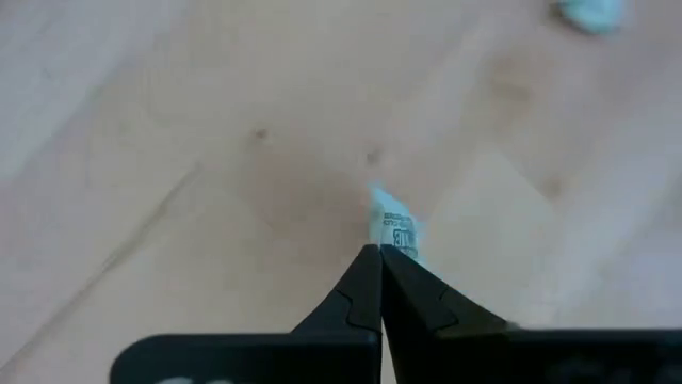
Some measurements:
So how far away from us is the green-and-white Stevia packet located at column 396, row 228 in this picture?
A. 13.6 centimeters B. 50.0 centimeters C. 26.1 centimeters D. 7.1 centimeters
A
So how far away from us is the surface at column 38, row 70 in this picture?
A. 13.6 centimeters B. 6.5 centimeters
A
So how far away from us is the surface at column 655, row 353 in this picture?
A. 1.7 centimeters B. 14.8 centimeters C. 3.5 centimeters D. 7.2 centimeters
C
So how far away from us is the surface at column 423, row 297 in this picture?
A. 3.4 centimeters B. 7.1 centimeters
B
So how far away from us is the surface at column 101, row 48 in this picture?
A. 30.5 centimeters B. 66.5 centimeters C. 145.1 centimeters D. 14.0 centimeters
D
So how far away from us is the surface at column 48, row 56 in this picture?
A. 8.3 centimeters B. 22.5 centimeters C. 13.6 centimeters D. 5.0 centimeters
C
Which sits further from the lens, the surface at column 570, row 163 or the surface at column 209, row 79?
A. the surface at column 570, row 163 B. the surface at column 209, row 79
A
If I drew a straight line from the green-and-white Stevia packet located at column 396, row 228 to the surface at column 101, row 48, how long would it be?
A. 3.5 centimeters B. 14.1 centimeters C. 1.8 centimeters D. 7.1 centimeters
B
